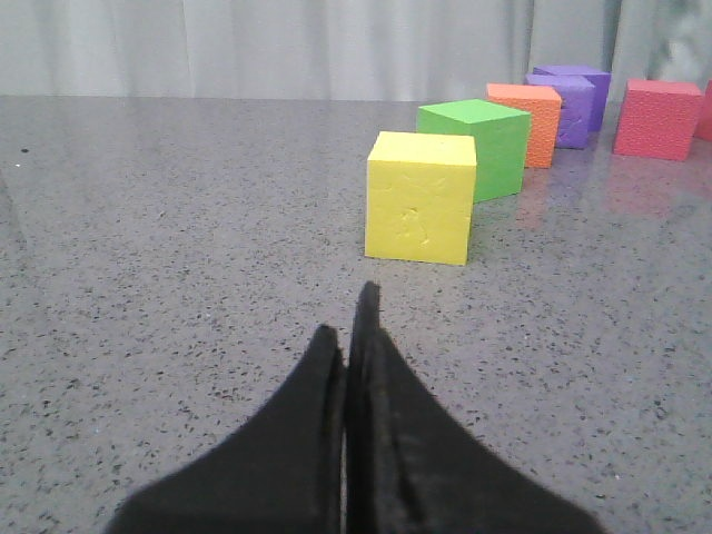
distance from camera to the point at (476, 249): 34.0 cm
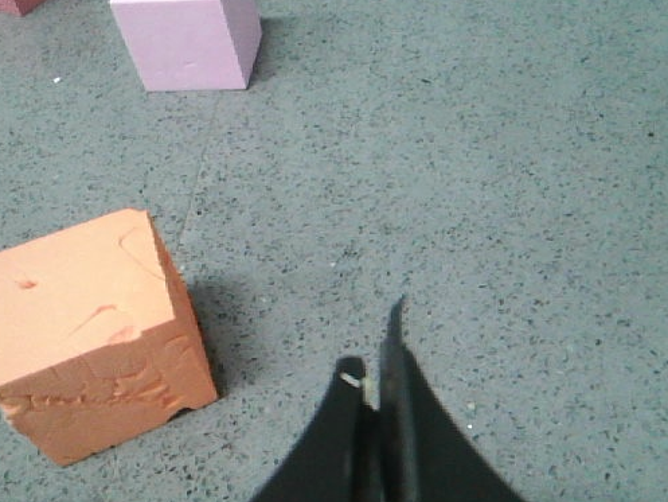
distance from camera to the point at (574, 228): 30.3 cm
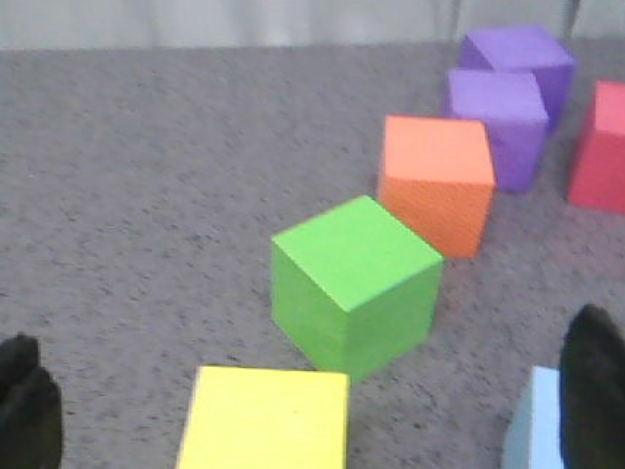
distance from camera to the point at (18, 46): 61.1 cm
